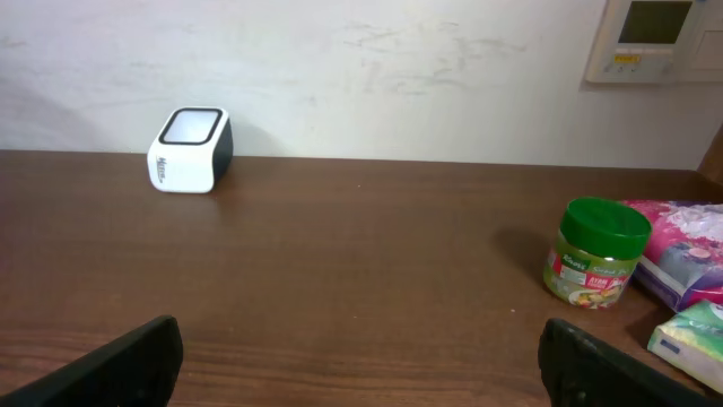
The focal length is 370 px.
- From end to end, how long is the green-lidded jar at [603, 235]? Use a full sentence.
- Based on the photo, the length of the green-lidded jar at [603, 235] is estimated at 99 mm.
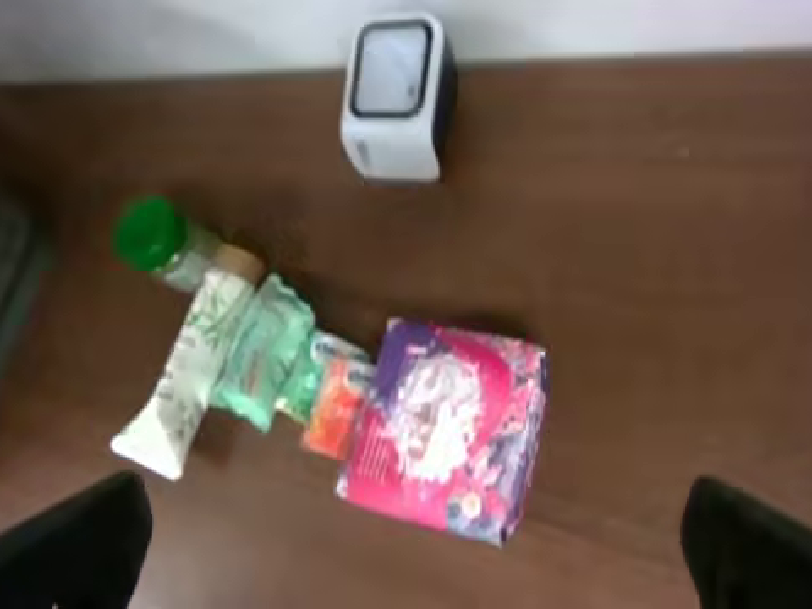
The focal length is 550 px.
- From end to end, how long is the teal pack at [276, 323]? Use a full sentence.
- Based on the photo, the length of the teal pack at [276, 323] is estimated at 113 mm.
